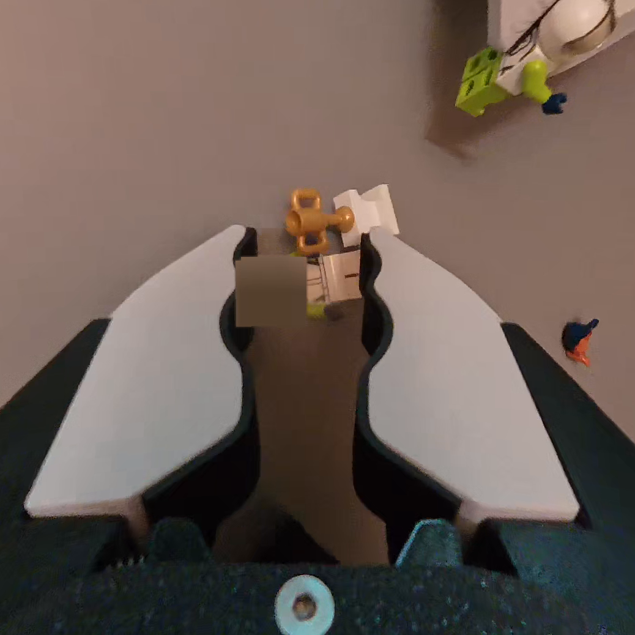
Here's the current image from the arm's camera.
1. How far does the camera sit from the white-torso minifigure located at x=335, y=279 (inches)? Digits only.
5.6
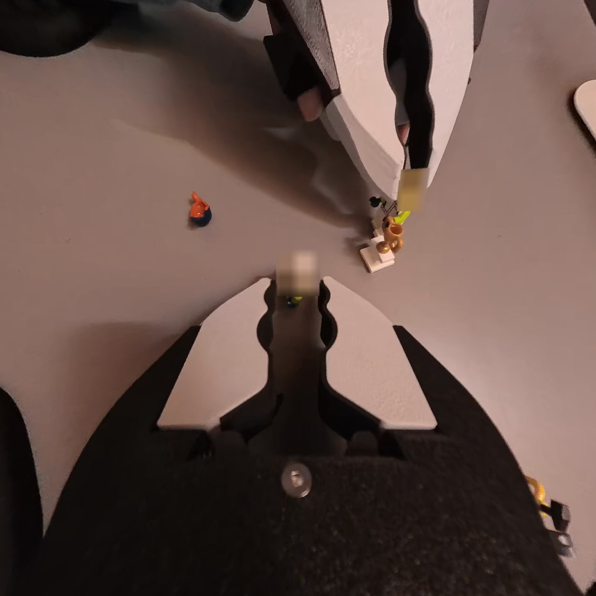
2. How far does the camera sit from point x=101, y=221 (inches)? Digits only.
6.4
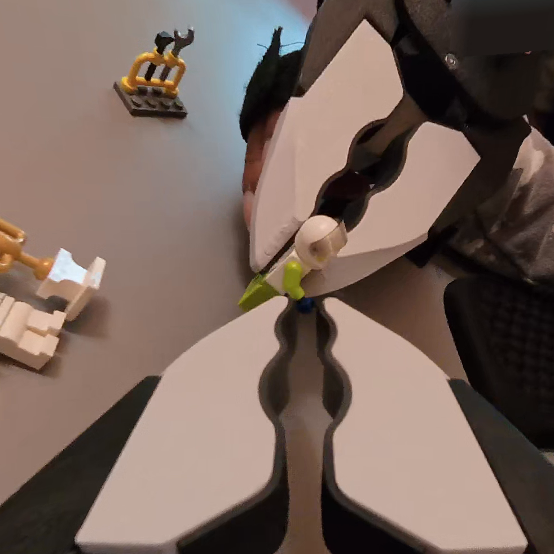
3. How far does the camera sit from the yellow tool rack located at x=153, y=81 (inches)? Digits only.
9.1
